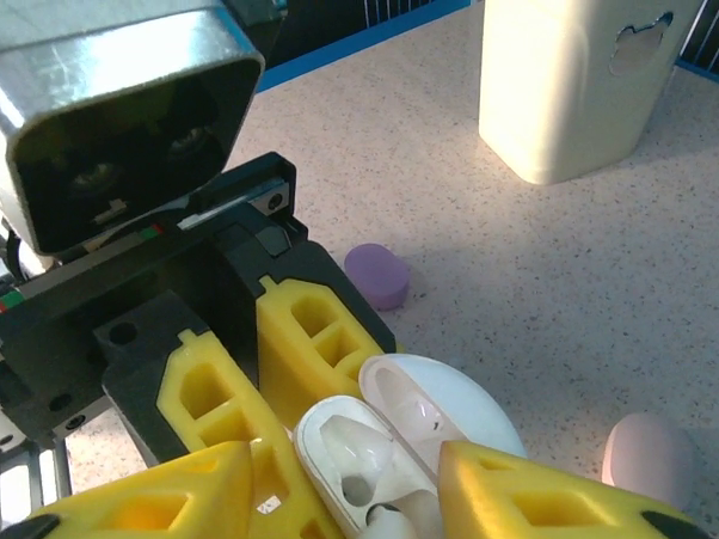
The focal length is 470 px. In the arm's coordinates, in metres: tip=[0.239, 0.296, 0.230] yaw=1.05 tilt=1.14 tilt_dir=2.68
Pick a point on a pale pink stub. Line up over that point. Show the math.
Pale pink stub: at (647, 459)
Spot straight below the gripper: (350, 477)
Gap right in the image ≈ 0.147 m
Gap up in the image ≈ 0.058 m
Image right, in the arm's axes = (cos(yaw), sin(yaw)) = (cos(1.05), sin(1.05)) = (0.498, 0.867)
Image up, in the arm's axes = (-sin(yaw), cos(yaw)) = (-0.867, 0.498)
Move = gap right × image right + gap up × image up = 0.147 × (0.498, 0.867) + 0.058 × (-0.867, 0.498) = (0.023, 0.156) m
New position = tip + move = (0.239, 0.296) + (0.023, 0.156) = (0.262, 0.452) m
Distance to move = √(0.023² + 0.156²) = 0.158 m
Lined up before the move (within 0.02 m)? 0.158 ≥ 0.02, so no
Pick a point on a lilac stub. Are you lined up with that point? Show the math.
Lilac stub: at (375, 275)
Spot straight below the gripper: (350, 477)
Gap right in the image ≈ 0.003 m
Gap up in the image ≈ 0.210 m
Image right, in the arm's axes = (cos(yaw), sin(yaw)) = (cos(1.05), sin(1.05)) = (0.498, 0.867)
Image up, in the arm's axes = (-sin(yaw), cos(yaw)) = (-0.867, 0.498)
Move = gap right × image right + gap up × image up = 0.003 × (0.498, 0.867) + 0.210 × (-0.867, 0.498) = (-0.181, 0.107) m
New position = tip + move = (0.239, 0.296) + (-0.181, 0.107) = (0.058, 0.403) m
Distance to move = √((-0.181)² + 0.107²) = 0.210 m
Lined up (within 0.02 m)? 0.210 ≥ 0.02, so no
